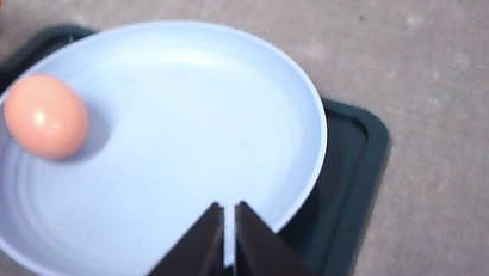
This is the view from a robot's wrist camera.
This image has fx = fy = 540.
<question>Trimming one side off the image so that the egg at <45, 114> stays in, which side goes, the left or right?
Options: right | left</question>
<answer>right</answer>
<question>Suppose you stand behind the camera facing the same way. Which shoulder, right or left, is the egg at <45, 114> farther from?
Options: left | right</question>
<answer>right</answer>
